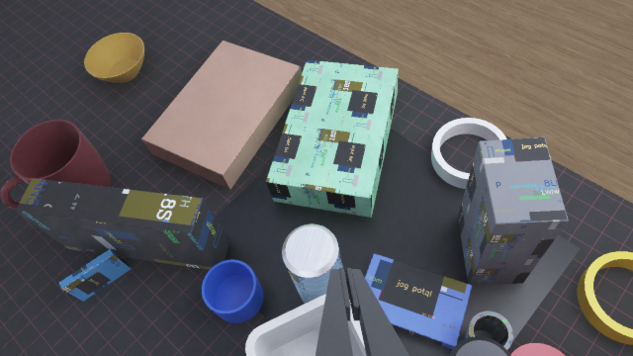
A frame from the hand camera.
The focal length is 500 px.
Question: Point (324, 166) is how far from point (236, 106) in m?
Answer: roughly 0.170 m

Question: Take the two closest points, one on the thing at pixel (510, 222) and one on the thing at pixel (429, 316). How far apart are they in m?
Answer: roughly 0.004 m

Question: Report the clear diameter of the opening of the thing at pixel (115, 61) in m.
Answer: roughly 0.092 m

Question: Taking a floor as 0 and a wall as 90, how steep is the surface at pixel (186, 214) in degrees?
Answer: roughly 0°

